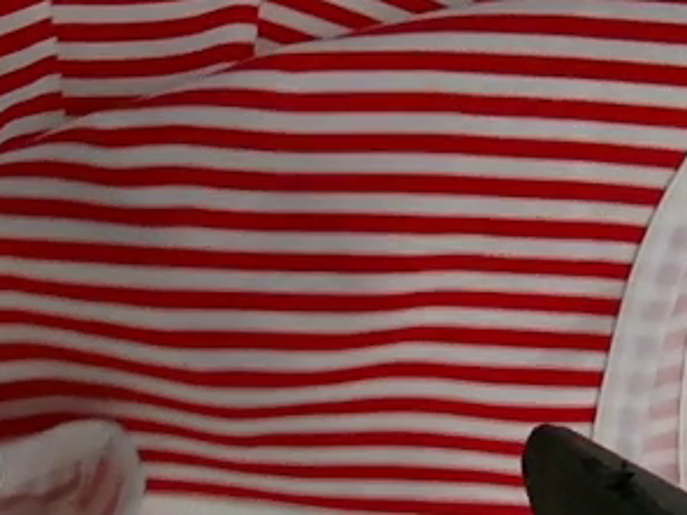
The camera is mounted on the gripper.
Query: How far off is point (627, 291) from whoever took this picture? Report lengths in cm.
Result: 22.6 centimetres
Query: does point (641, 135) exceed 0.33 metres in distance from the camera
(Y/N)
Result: N
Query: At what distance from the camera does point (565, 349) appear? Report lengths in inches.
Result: 9.0 inches
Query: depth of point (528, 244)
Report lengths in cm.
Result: 22.3 centimetres
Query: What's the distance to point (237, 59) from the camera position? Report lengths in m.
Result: 0.237 metres
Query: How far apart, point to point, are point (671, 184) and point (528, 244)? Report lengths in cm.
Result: 3.7 centimetres
